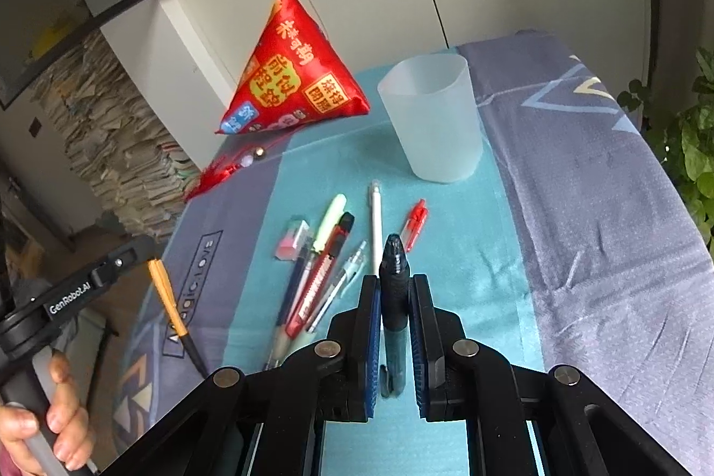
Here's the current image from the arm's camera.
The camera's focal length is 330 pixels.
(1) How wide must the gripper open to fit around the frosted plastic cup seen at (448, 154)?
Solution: 0.070 meters
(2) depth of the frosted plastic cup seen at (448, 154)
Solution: 0.271 meters
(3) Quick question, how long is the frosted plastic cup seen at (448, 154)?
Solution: 0.117 meters
